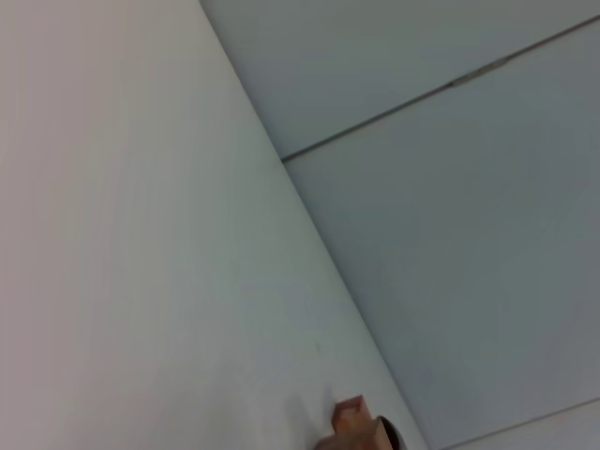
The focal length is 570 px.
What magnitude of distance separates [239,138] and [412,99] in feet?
0.593

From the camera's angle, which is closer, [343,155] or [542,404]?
[343,155]

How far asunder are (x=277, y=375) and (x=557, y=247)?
39.5 cm

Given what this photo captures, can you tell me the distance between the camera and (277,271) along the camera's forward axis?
31.9 centimetres

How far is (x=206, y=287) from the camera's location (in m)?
0.206

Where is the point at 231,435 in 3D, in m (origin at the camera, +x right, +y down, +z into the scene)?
(-0.019, 0.063, 0.174)

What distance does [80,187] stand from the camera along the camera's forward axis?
151mm

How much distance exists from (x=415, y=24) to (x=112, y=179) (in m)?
0.355

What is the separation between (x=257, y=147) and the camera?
423mm

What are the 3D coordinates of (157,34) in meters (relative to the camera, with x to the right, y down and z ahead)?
(-0.068, -0.097, 0.290)

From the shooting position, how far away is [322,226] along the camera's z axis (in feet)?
1.759

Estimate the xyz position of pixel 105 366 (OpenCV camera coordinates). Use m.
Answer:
(-0.042, 0.031, 0.128)

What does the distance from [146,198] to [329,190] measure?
34.1 cm

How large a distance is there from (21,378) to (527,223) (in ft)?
1.649

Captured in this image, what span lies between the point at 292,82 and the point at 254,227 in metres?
0.205

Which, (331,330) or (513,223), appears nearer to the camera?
(331,330)

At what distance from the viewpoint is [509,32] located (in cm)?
45.9

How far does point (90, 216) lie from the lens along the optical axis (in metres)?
0.150

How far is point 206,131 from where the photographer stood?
0.983 ft

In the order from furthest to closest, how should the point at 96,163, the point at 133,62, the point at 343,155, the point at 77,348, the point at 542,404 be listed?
the point at 542,404, the point at 343,155, the point at 133,62, the point at 96,163, the point at 77,348

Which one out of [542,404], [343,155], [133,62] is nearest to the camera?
[133,62]

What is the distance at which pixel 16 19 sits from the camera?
0.156 metres
